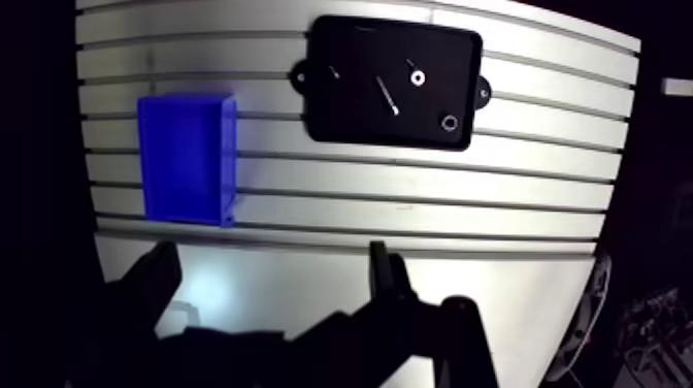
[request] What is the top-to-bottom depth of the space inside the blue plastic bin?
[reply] 70 mm
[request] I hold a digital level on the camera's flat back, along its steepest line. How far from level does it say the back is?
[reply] 20 degrees
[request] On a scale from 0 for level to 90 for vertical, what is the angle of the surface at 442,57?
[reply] 1 degree
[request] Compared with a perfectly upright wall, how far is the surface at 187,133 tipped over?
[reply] 88 degrees
